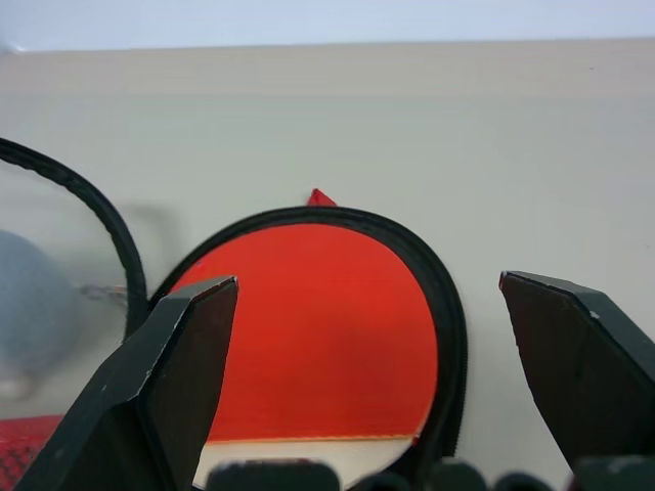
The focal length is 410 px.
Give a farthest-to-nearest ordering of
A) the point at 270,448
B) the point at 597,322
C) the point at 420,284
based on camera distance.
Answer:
the point at 420,284 → the point at 270,448 → the point at 597,322

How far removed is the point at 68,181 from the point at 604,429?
241 mm

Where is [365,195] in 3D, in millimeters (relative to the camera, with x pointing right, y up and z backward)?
(34, 39, -315)

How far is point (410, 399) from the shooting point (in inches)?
6.87

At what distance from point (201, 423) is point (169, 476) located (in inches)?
0.51

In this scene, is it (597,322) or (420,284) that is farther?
(420,284)

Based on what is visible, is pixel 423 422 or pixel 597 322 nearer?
pixel 597 322

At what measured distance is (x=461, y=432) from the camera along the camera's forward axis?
18.4cm

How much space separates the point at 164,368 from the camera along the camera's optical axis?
6.2 centimetres

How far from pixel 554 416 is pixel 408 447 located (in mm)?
104

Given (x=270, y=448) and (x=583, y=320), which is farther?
(x=270, y=448)

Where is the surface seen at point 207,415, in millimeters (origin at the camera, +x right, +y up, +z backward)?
(-22, -33, -78)

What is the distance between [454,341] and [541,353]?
5.08 inches

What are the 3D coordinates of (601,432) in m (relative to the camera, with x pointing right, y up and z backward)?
(0.046, -0.031, -0.065)

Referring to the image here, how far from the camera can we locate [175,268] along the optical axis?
249mm

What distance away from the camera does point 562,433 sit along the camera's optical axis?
75mm

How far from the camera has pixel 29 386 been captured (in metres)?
0.20

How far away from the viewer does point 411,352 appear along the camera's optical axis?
190mm

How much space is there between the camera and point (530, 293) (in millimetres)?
87

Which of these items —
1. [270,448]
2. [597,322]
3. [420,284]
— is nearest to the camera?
[597,322]

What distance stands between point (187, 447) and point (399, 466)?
12.3 centimetres

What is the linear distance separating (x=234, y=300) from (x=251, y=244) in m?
0.15

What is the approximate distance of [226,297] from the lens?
94 millimetres
